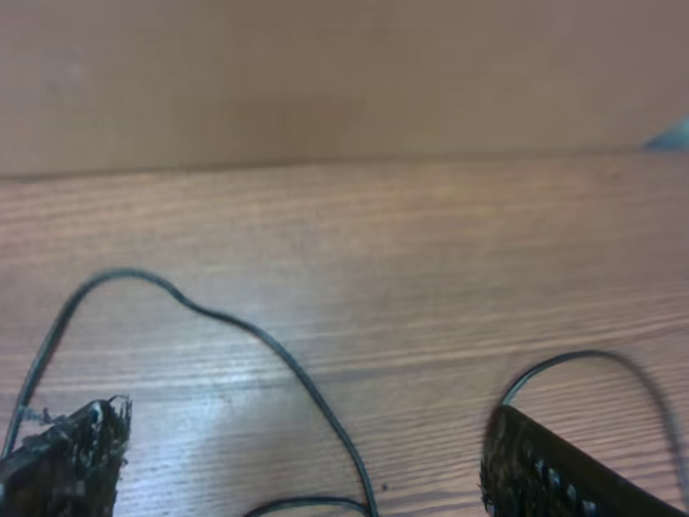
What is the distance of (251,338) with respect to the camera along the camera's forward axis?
33.0cm

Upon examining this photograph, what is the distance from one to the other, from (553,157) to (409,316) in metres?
0.212

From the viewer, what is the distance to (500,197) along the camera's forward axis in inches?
16.17

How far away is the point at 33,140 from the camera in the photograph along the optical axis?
0.975 ft

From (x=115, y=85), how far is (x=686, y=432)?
1.538 feet

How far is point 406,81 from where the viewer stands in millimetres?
316

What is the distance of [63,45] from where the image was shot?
0.770 ft

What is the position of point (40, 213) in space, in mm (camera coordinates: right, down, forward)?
(-226, -34, 329)

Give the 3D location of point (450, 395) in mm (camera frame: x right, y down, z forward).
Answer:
(76, 99, 343)

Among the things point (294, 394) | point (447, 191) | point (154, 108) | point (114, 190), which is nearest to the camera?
point (154, 108)

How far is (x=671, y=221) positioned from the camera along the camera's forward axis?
0.433 meters

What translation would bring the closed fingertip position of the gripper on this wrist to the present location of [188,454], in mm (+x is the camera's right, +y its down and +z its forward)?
(-95, 93, 202)

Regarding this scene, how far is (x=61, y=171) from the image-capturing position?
0.335m

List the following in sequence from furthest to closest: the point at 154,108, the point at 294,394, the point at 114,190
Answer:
the point at 114,190 > the point at 294,394 > the point at 154,108

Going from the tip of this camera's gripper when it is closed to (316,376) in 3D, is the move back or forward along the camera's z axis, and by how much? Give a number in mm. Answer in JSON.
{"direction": "forward", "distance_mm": 234}

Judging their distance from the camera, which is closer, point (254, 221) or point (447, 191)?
point (254, 221)

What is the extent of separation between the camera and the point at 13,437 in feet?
0.914

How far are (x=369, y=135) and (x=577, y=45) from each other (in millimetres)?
151

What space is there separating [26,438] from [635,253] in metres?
0.484

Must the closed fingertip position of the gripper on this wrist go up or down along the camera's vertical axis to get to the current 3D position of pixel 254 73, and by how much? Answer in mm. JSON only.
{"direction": "up", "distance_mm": 148}

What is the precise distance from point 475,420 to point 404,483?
2.72 inches

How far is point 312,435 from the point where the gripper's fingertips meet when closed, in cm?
23.7

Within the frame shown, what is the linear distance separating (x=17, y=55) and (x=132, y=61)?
2.28 inches

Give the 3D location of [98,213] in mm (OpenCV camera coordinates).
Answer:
(-186, -34, 338)

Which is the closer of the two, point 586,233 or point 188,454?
point 188,454

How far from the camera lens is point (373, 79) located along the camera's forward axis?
310 millimetres

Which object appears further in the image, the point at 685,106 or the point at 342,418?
the point at 685,106
